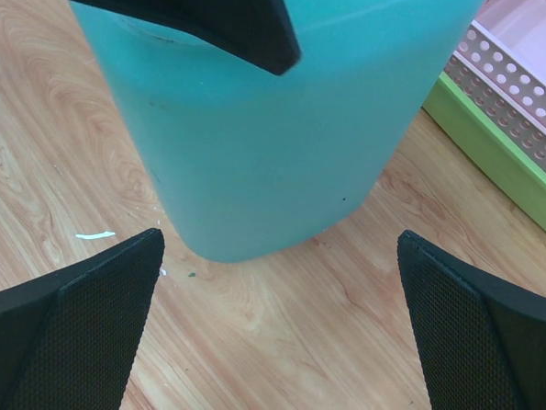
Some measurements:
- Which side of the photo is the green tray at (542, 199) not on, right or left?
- Left.
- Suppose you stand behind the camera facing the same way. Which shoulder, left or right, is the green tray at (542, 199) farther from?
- Left.
